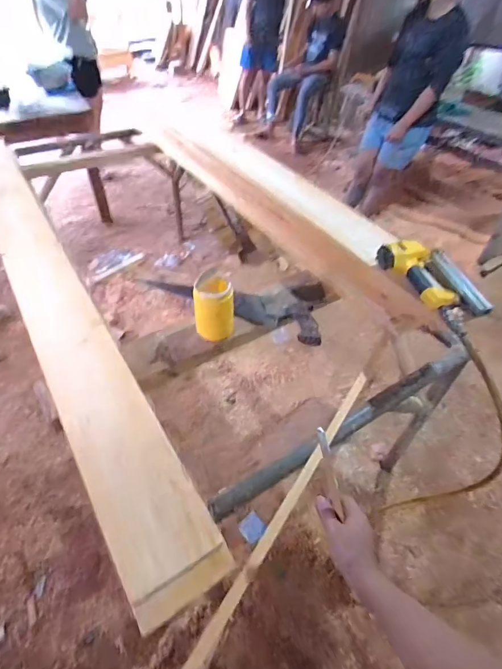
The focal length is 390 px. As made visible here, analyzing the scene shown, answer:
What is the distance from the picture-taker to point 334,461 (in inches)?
63.60

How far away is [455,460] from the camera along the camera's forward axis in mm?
1546

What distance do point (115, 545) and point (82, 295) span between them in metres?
0.560

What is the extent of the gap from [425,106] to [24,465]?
239.3cm

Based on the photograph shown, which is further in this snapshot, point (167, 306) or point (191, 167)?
point (167, 306)

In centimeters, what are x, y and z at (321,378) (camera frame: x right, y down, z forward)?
(33.2, 20.8, 182.0)

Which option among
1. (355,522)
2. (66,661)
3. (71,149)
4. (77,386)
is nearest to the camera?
(355,522)

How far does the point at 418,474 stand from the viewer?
1545 millimetres

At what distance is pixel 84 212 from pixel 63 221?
16.3cm

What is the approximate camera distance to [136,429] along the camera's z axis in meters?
0.717

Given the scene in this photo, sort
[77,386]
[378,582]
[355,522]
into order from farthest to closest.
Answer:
1. [77,386]
2. [355,522]
3. [378,582]

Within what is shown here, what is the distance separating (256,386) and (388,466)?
0.646 m

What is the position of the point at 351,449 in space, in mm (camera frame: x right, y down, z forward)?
(412, 474, 1596)

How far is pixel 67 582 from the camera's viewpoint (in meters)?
1.306

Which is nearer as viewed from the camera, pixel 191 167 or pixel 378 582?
pixel 378 582

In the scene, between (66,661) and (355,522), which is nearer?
(355,522)

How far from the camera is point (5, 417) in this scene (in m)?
1.699

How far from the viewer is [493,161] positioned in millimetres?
2358

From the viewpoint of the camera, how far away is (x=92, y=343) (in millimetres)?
853

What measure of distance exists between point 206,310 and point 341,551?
1.778 ft

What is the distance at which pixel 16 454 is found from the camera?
1583 millimetres

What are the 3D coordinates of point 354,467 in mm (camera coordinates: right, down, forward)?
(424, 544, 1589)

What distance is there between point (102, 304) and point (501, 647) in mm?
2146
